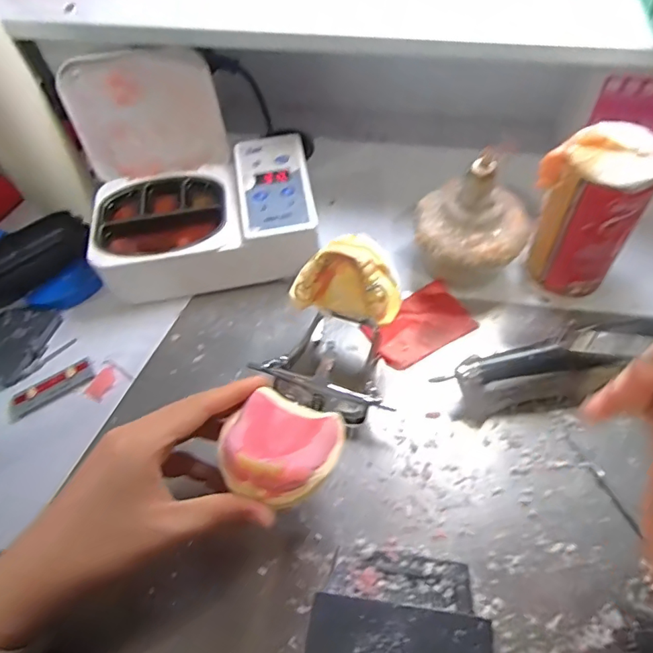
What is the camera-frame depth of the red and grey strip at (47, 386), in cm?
39.0
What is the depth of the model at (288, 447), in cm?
29.6
